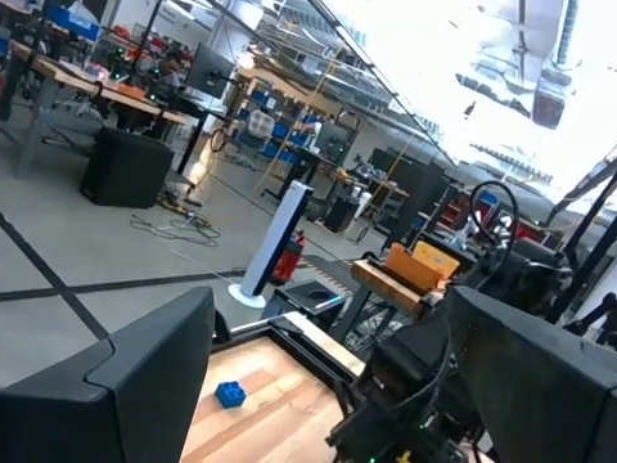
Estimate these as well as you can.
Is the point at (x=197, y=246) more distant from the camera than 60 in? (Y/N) Y.
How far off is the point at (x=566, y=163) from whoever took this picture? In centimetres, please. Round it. 479
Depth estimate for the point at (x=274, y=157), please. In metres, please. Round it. 5.30
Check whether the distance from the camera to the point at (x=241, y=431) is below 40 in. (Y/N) Y.
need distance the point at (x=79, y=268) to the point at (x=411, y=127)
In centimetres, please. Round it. 412
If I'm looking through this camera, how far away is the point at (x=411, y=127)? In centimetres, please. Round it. 518
